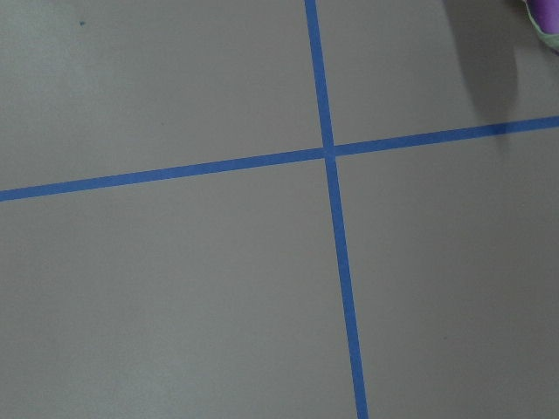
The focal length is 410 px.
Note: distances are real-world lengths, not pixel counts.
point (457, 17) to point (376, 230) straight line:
20.7 cm.
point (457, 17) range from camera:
36.5 cm.
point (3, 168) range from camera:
39.3 cm.
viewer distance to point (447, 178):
36.9 cm.
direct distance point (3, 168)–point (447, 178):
42.2 cm.
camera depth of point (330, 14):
37.2 cm.
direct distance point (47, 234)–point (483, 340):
42.2 cm.
